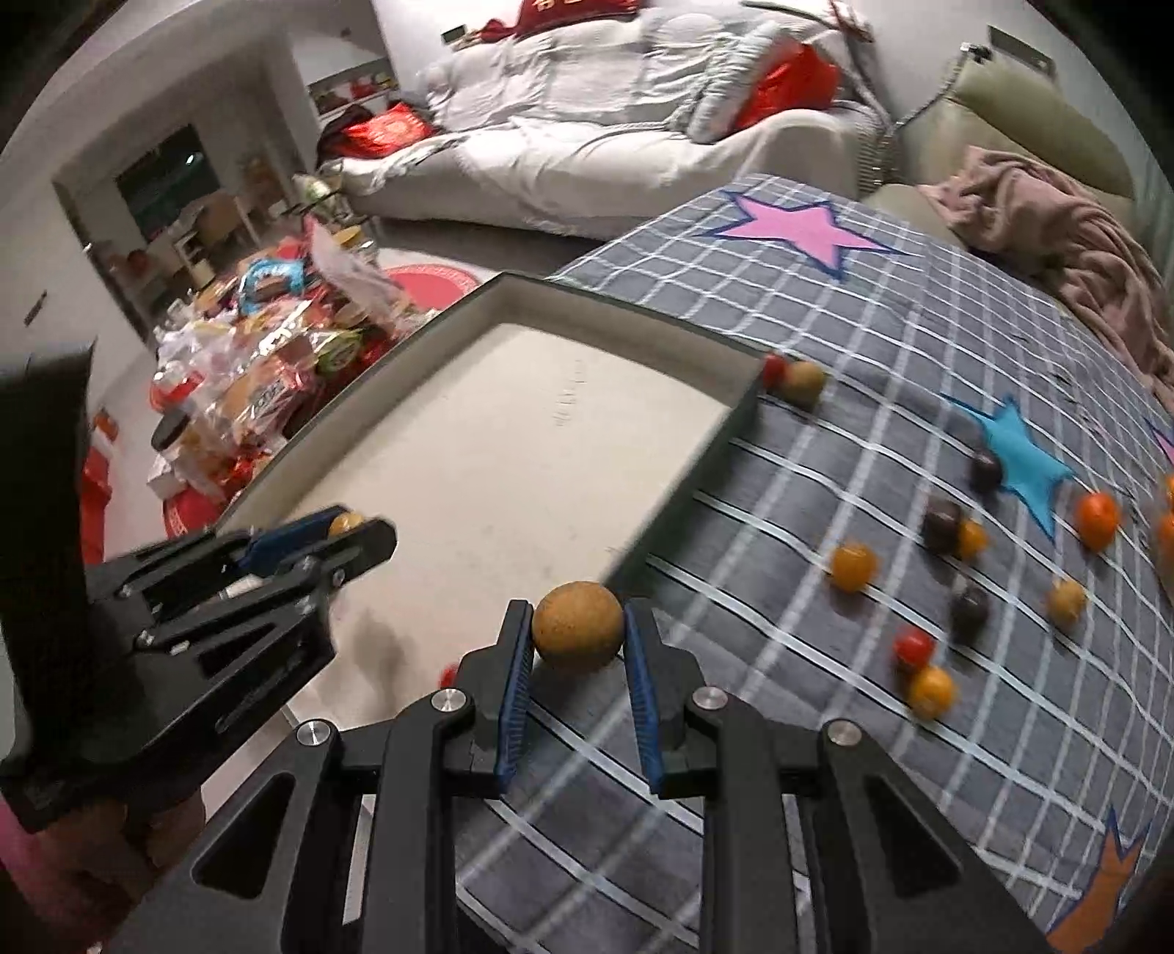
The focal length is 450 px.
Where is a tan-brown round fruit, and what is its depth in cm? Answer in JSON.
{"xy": [577, 627], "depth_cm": 10.7}
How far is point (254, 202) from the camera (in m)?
3.153
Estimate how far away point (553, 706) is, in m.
0.175
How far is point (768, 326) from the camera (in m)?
0.288
